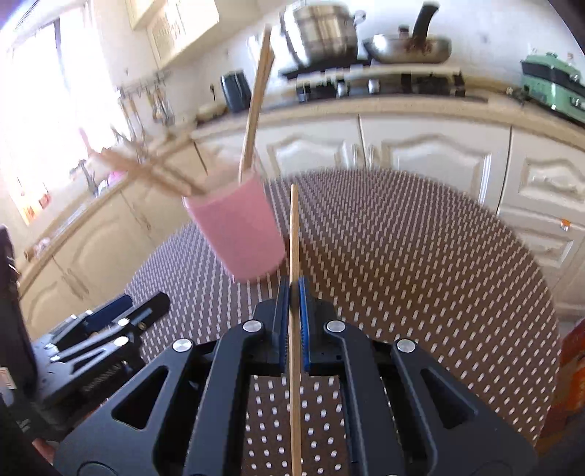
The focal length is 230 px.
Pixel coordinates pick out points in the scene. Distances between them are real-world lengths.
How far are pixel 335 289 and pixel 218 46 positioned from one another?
167.9 centimetres

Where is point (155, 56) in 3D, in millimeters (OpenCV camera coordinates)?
(-992, -1206, 1036)

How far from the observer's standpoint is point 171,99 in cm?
127.1

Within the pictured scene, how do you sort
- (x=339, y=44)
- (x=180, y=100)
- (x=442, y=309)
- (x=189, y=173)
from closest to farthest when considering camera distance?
(x=442, y=309) → (x=339, y=44) → (x=189, y=173) → (x=180, y=100)

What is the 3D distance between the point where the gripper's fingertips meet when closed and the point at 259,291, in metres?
0.113

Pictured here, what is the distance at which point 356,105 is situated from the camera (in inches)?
19.66

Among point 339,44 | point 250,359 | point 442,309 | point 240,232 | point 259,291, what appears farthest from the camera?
point 339,44

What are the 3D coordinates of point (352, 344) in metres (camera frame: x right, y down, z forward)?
(0.020, 0.041, 0.068)

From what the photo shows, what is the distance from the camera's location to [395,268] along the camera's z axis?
20.6 centimetres

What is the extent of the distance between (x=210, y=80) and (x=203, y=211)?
5.518 feet

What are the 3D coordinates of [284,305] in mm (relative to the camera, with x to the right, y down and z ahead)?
(-5, 36, 98)

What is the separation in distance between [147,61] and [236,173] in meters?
1.653

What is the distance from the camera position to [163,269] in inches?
12.06

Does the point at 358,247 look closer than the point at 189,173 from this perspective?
Yes

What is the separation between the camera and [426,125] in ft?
1.426

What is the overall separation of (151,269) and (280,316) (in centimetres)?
32.4

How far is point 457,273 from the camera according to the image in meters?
0.173

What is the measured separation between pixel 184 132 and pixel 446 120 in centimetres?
142.8

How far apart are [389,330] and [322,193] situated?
23.9 cm

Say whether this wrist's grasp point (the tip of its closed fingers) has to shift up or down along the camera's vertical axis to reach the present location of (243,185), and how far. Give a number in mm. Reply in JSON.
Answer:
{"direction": "up", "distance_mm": 72}

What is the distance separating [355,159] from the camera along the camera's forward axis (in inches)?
24.19

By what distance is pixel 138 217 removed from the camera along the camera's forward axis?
2.670ft

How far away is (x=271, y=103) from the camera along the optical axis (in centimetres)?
91.8

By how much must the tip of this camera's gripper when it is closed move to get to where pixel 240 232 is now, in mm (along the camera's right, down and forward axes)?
(-52, -30, 81)

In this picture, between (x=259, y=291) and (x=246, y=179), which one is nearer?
(x=246, y=179)

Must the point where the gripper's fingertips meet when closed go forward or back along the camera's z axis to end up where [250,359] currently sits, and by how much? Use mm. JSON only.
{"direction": "back", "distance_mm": 64}

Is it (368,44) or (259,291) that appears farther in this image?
(368,44)
